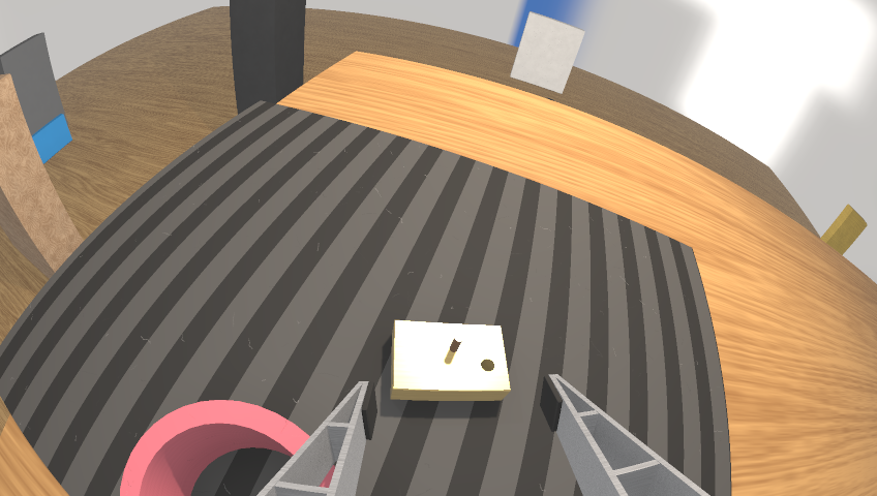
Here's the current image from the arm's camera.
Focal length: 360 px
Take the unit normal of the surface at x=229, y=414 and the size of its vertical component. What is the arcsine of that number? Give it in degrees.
around 90 deg

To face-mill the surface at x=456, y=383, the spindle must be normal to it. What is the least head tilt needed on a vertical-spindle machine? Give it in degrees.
around 0 deg

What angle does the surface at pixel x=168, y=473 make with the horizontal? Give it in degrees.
around 90 deg

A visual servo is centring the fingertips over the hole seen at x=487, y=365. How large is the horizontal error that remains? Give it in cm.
around 3.9 centimetres

